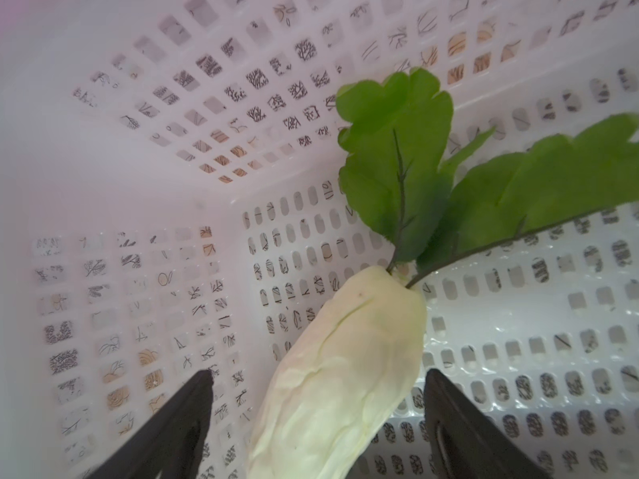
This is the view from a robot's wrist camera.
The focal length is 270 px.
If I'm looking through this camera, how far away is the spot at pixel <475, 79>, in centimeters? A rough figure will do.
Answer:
about 13cm
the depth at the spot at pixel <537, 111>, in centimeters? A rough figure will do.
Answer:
about 12cm
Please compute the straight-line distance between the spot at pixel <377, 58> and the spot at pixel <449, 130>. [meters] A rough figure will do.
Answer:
about 0.04m
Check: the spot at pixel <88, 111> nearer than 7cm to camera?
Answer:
no
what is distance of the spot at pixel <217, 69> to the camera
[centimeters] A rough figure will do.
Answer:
about 10cm
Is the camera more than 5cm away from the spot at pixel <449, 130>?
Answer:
yes
